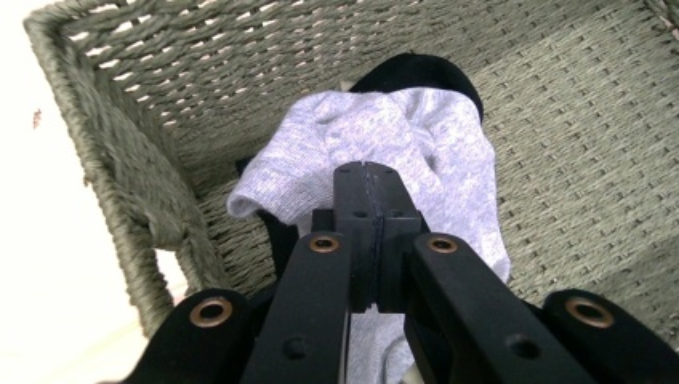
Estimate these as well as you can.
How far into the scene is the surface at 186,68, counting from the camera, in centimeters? 17.9cm
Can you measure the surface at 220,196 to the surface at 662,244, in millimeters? 294mm
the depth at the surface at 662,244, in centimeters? 22.9cm
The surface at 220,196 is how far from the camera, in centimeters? 22.6cm
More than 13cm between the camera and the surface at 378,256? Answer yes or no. No
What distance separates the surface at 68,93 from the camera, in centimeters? 11.9cm
